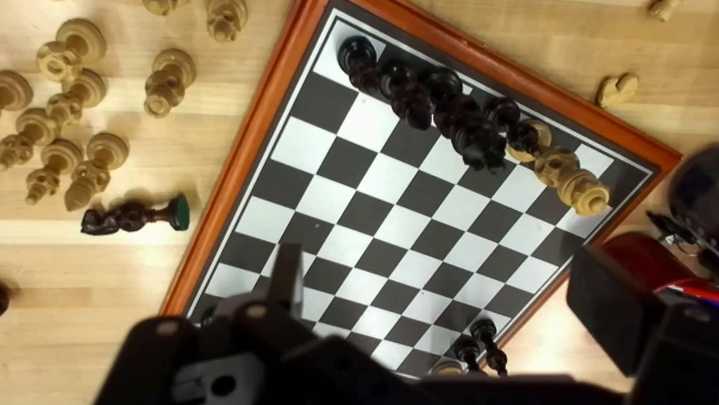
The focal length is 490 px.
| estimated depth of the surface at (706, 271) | 0.555 m. |
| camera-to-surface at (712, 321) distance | 0.113 m. |
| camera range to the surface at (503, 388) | 0.092 m. |
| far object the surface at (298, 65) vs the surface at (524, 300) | The surface at (524, 300). |
